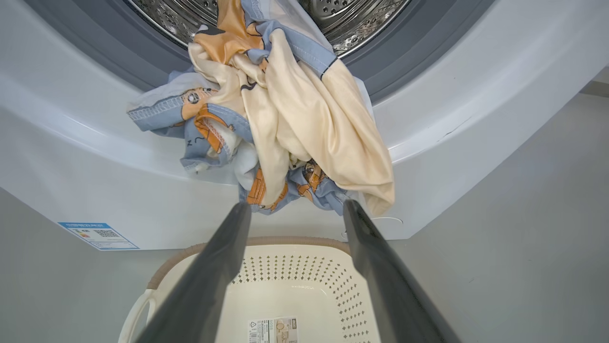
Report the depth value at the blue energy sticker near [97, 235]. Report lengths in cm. 31.5
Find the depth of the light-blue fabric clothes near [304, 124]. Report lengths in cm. 16.0
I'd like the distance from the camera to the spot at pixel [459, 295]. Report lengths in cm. 41.0
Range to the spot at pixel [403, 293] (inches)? 2.4
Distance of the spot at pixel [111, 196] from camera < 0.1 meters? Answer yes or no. no
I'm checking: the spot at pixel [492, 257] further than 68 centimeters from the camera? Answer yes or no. no
